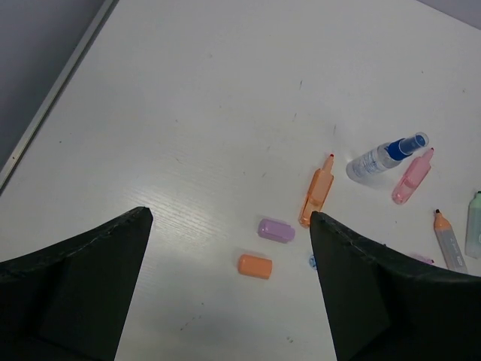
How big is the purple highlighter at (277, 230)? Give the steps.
True size ≈ 4.8 cm
Edges: (258, 226), (294, 235)
Size in the image = √((294 - 258)² + (235 - 226)²) = 37 px
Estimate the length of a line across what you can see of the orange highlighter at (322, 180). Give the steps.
True size ≈ 11.3 cm
Edges: (305, 227), (332, 154)
Size in the image = √((332 - 305)² + (227 - 154)²) = 78 px
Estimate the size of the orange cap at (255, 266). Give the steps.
True size ≈ 4.1 cm
Edges: (238, 263), (271, 269)
Size in the image = √((271 - 238)² + (269 - 263)²) = 34 px
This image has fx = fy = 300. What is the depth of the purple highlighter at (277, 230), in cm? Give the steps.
Distance from the camera = focal length × true size / size in the image = 300 × 4.8 / 37 = 38.9 cm
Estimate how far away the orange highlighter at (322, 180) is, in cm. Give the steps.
Distance from the camera = focal length × true size / size in the image = 300 × 11.3 / 78 = 43.5 cm
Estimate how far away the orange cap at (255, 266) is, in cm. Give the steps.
Distance from the camera = focal length × true size / size in the image = 300 × 4.1 / 34 = 36.2 cm
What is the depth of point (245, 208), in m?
0.391
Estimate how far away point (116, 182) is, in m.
0.372
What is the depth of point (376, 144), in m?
0.447
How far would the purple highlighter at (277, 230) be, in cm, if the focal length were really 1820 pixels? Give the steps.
Distance from the camera = focal length × true size / size in the image = 1820 × 4.8 / 37 = 236.1 cm
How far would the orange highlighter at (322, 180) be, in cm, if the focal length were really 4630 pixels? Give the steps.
Distance from the camera = focal length × true size / size in the image = 4630 × 11.3 / 78 = 670.8 cm
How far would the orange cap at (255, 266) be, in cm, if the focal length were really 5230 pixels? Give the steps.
Distance from the camera = focal length × true size / size in the image = 5230 × 4.1 / 34 = 630.7 cm
